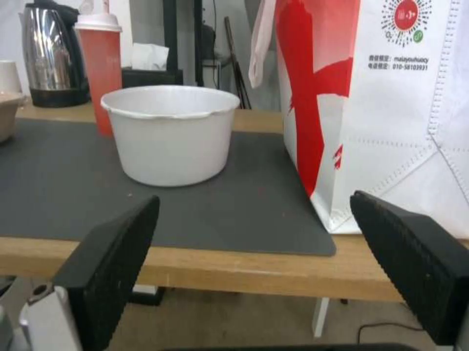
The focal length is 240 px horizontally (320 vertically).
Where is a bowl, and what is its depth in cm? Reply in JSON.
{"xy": [171, 129], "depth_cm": 33.0}
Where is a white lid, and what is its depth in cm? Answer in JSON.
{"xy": [103, 21], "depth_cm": 48.3}
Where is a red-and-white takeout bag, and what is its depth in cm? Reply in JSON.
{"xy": [373, 71], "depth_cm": 25.3}
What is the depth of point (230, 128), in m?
0.406
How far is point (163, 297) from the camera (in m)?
1.291
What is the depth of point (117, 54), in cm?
52.3
